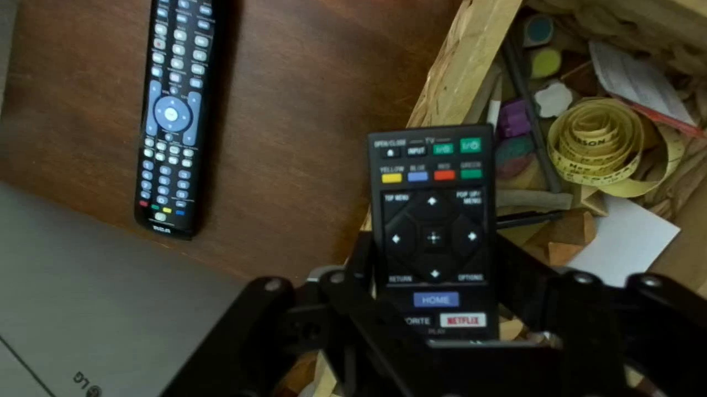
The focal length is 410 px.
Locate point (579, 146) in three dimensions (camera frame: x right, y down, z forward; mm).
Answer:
(160, -39, 291)

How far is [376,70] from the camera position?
0.32 meters

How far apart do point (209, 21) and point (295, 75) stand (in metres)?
0.07

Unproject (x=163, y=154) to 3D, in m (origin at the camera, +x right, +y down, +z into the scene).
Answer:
(-0.148, -0.036, 0.310)

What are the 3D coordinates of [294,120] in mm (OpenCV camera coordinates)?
(-51, -66, 331)

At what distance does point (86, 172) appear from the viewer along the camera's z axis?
1.146 ft

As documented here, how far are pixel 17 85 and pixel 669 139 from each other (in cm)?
48.3

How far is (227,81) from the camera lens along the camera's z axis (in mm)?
320

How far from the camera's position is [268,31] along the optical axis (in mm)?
307

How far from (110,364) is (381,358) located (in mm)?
416

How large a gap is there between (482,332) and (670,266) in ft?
0.66

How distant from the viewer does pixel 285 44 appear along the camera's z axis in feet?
1.02

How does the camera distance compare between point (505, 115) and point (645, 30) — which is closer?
point (645, 30)

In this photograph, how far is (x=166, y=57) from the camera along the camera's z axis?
0.28 meters

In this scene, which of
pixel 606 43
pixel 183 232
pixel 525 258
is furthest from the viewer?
pixel 183 232

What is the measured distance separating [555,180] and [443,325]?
0.732 ft

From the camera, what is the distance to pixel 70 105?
329 mm

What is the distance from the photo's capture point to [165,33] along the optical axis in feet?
0.91

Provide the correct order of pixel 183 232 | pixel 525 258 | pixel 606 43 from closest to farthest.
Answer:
pixel 525 258
pixel 606 43
pixel 183 232

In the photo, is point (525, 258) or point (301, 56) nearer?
point (525, 258)

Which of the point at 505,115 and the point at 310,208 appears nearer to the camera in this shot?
the point at 505,115

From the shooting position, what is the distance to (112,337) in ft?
1.31

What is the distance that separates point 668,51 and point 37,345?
0.53m
